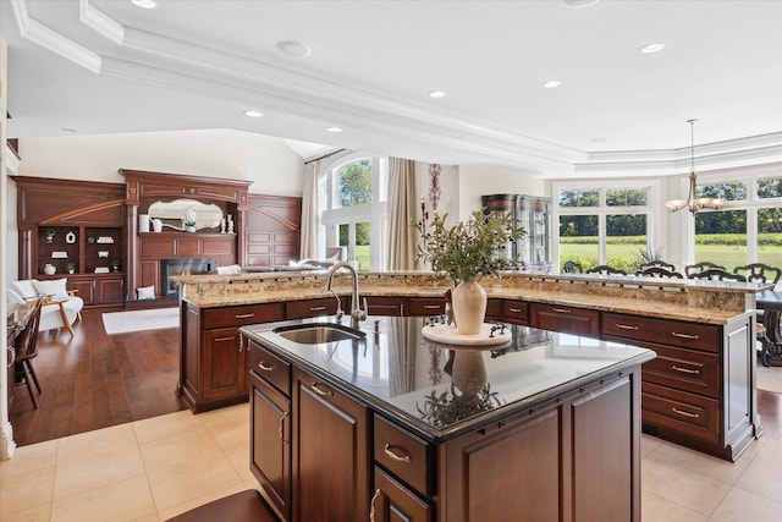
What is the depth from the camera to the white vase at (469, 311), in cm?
184.8
